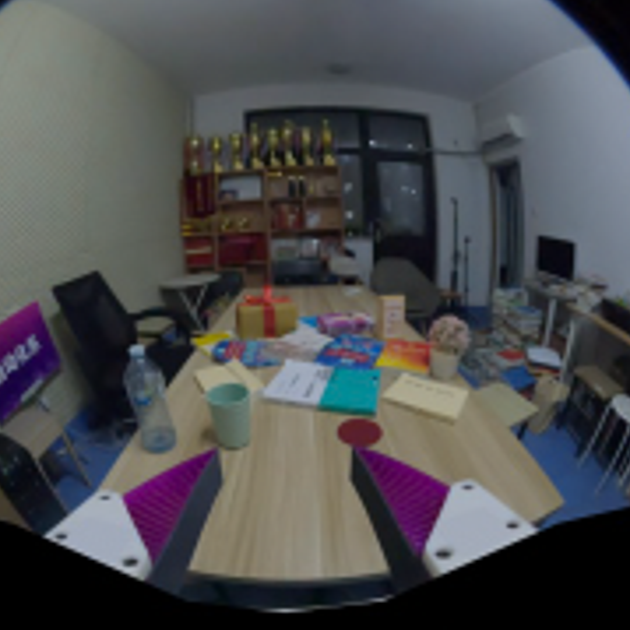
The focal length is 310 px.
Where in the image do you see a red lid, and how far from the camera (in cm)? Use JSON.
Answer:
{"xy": [357, 434], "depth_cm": 59.0}

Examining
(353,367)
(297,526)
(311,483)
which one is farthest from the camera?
(353,367)

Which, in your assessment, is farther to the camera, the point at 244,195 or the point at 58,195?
the point at 244,195

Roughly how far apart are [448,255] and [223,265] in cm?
290.5

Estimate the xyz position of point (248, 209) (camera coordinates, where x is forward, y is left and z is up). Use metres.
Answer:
(3.440, 0.769, 1.262)

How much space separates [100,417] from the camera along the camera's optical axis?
1622 mm

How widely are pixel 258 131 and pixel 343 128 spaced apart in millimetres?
1049

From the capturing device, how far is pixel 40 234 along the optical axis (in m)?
1.167

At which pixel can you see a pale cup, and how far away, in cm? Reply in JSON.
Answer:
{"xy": [230, 410], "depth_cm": 50.8}

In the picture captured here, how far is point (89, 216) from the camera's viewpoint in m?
1.635

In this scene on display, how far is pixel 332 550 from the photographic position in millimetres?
326

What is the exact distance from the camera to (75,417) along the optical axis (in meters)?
1.472

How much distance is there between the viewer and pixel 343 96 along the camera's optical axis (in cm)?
315.5

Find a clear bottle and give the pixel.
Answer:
[153, 402]

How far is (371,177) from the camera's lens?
11.631 ft

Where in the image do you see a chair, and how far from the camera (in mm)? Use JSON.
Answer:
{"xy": [110, 322], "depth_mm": 1508}

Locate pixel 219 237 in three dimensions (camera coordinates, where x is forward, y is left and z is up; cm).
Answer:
(344.8, 110.8, 93.2)

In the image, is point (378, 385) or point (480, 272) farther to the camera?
point (480, 272)

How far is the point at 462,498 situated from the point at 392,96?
171.78 inches

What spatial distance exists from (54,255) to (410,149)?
12.917ft

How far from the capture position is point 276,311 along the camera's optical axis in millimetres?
1086
